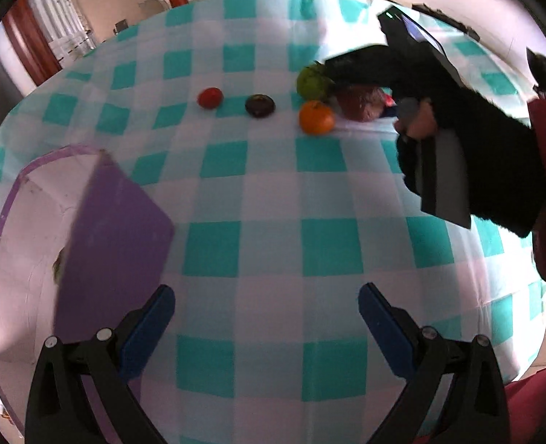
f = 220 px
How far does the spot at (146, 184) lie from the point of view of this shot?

250 mm

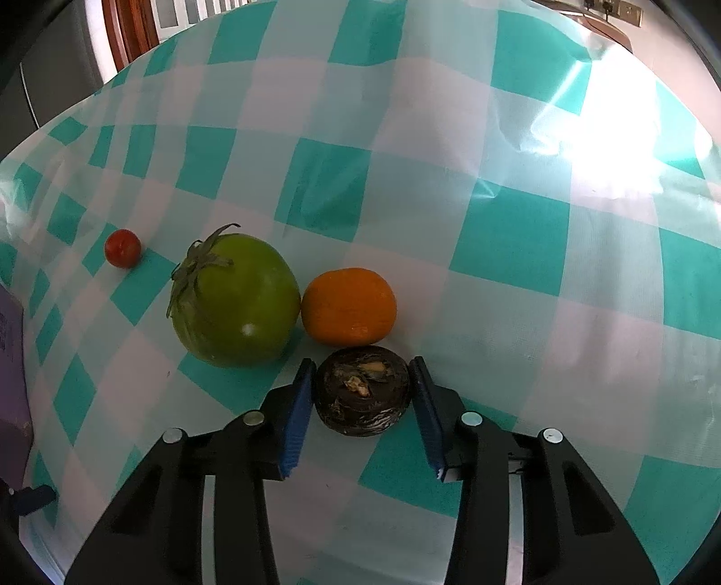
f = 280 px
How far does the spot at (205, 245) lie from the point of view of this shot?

92 mm

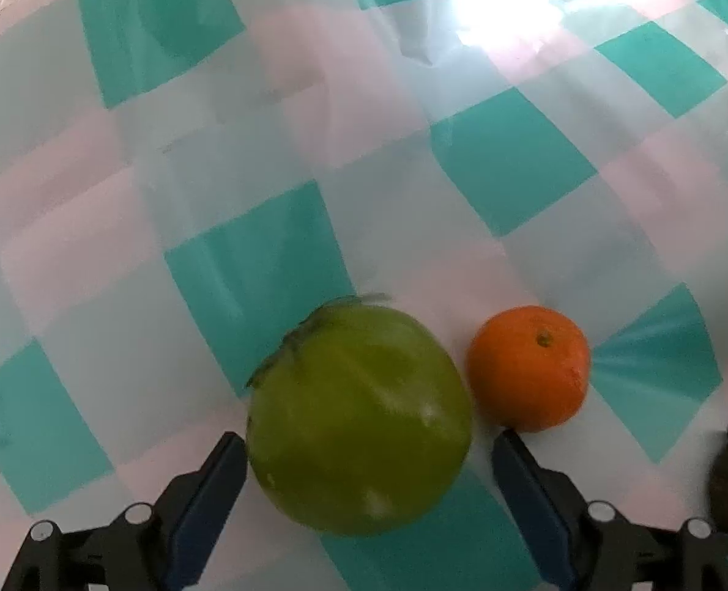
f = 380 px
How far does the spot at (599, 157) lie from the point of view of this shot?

148 mm

